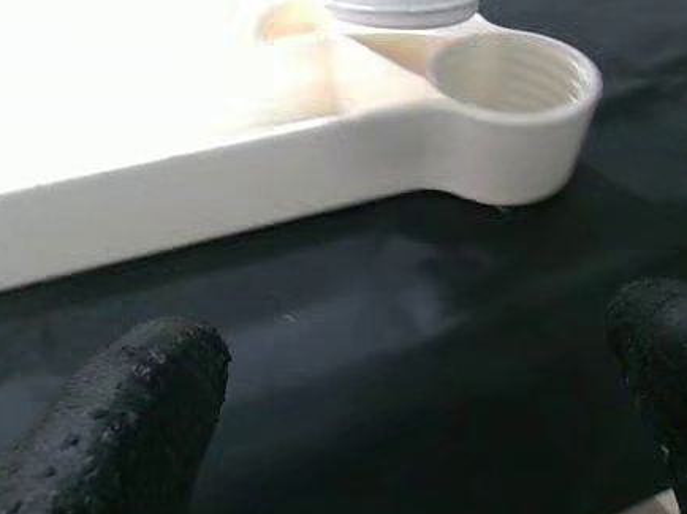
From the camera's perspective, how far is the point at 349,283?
21.2 centimetres

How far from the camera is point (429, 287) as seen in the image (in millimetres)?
211

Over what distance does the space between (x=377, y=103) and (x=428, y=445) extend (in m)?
0.113

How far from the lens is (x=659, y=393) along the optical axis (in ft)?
0.278

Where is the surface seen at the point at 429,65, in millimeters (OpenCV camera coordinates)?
(29, -65, 217)

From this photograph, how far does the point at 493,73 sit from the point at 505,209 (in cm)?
4.9

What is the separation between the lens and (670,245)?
221 mm

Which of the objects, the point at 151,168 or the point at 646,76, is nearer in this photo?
the point at 151,168

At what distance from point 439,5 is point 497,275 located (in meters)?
0.089

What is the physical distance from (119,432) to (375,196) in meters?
0.179

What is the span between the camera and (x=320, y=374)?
0.626 ft

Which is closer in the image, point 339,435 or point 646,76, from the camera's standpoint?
point 339,435

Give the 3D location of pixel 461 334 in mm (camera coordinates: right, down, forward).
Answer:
(37, 25, 202)

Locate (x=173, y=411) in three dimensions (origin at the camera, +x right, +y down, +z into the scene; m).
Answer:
(-0.021, 0.019, 0.079)

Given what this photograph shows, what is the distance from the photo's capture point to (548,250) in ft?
0.717

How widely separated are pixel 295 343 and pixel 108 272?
6.9 cm

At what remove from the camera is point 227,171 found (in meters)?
0.211

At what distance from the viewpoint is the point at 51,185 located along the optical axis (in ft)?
0.635

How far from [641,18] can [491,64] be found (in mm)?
157

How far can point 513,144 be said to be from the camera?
0.220m
